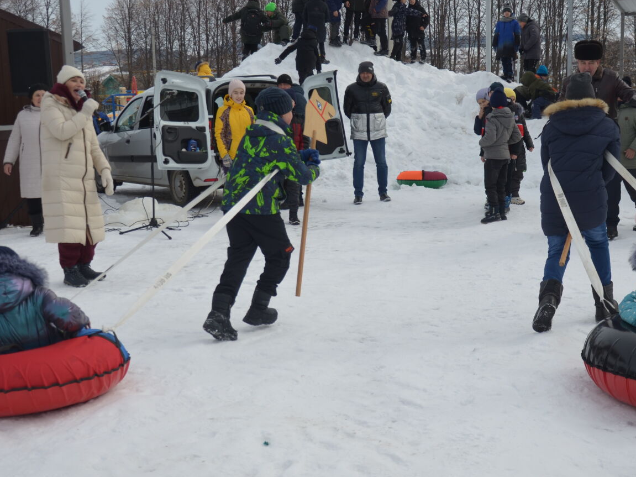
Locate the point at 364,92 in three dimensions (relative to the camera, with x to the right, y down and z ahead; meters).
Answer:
(0.71, -2.22, 12.29)

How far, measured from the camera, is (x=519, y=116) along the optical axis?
10.8 metres

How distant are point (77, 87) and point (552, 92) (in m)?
10.8

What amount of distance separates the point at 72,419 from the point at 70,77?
12.2 feet

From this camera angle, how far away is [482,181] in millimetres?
14533

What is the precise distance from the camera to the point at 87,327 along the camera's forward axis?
4673 mm

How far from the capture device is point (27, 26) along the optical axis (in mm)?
13206

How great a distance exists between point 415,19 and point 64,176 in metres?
14.4

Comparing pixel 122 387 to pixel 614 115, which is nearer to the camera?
pixel 122 387

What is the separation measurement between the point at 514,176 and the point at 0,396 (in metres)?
8.40

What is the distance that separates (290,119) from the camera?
592cm

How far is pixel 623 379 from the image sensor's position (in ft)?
12.9

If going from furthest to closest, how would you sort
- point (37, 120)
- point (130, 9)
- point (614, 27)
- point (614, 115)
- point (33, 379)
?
1. point (130, 9)
2. point (614, 27)
3. point (37, 120)
4. point (614, 115)
5. point (33, 379)

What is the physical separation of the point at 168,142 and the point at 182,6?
42.5 m

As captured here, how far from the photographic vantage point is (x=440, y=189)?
45.6 feet

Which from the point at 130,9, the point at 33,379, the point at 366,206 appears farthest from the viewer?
the point at 130,9

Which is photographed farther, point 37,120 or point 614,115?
point 37,120

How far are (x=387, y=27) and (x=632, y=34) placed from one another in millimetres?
21479

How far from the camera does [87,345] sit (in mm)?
4365

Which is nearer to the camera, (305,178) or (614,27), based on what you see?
(305,178)

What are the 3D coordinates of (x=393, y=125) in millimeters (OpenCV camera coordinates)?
(1545, -2319, 16504)

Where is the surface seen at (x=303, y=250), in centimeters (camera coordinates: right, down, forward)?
(-11, 10, 631)

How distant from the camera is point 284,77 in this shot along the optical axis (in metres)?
10.7
